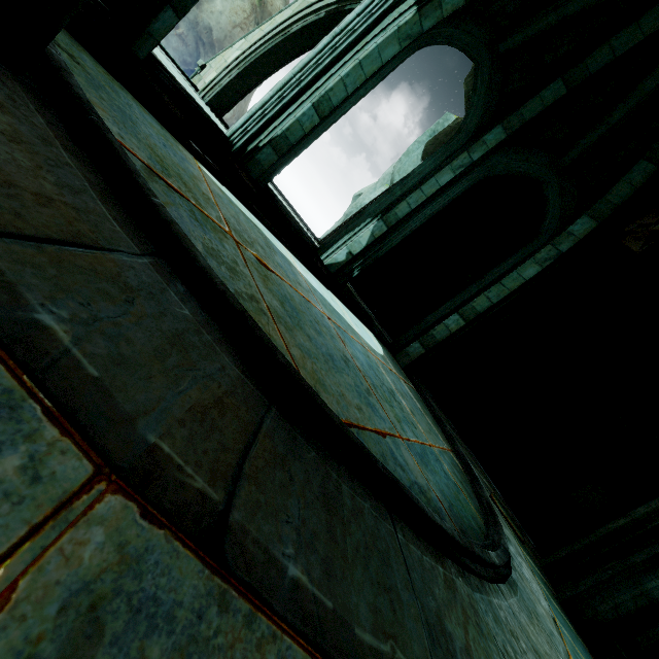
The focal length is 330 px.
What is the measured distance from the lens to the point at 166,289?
111 cm

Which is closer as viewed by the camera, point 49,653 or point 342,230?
point 49,653

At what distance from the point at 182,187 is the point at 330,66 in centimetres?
646

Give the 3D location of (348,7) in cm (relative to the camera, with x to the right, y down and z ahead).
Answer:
(44, -736, 754)

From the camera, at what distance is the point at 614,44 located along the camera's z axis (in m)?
6.38

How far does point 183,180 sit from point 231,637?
2.63 meters

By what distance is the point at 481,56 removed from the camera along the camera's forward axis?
7570 millimetres

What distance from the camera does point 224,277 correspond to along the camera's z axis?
185 cm

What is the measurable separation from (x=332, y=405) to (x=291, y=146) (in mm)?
7291

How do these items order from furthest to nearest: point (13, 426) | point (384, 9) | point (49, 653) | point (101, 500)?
1. point (384, 9)
2. point (101, 500)
3. point (13, 426)
4. point (49, 653)

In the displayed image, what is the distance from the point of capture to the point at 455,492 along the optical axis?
3641 millimetres

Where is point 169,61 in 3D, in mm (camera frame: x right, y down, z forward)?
(-3768, -6312, 7754)

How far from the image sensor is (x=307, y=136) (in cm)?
751

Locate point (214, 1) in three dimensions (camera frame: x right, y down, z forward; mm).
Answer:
(-13045, -37262, 37438)

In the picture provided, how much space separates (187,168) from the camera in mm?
2777

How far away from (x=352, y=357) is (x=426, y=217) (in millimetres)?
6846

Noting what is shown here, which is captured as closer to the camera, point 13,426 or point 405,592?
point 13,426

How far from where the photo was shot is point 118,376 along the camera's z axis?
72 centimetres

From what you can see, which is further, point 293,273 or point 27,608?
point 293,273

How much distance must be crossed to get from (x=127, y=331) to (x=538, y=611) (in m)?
4.05

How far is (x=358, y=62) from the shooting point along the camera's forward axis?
6723 mm

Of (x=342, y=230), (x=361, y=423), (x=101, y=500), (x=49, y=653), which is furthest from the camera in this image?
(x=342, y=230)

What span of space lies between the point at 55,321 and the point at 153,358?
22cm
